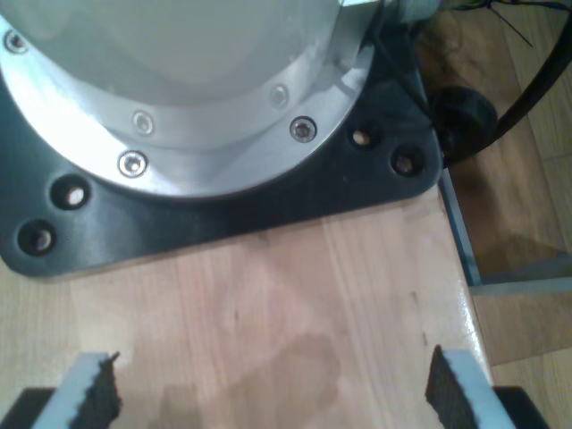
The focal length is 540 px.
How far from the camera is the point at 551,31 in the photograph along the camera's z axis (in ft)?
3.339

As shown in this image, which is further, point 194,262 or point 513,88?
point 513,88

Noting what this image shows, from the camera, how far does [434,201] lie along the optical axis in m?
0.193

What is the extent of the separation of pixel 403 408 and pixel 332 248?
58 mm

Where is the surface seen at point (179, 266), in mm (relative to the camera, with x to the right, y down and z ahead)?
(-36, 16, 183)

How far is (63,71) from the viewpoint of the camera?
0.323 feet

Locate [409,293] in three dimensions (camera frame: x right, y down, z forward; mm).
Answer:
(42, 26, 188)

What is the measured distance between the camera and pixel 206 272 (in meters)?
0.184

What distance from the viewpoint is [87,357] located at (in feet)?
0.398

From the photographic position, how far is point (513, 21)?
1.016 m

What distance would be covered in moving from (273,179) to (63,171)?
64 mm

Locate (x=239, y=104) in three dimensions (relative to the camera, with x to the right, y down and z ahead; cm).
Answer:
(-1.0, -2.4, 11.4)

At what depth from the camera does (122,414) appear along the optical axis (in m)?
0.176

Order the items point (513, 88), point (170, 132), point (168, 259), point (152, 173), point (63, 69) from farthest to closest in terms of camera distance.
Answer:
point (513, 88) > point (168, 259) > point (152, 173) > point (170, 132) > point (63, 69)

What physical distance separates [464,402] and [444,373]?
0.011 meters

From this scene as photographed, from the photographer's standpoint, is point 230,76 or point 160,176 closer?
point 230,76

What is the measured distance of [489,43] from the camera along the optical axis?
1.006 m

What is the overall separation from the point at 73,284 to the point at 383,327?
10.4cm

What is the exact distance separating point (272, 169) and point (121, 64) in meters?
0.079

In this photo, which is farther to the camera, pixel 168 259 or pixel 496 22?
pixel 496 22

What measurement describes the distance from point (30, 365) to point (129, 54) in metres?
0.128

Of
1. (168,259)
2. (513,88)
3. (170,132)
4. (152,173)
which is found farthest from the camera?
(513,88)

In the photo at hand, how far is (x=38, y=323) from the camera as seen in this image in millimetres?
178
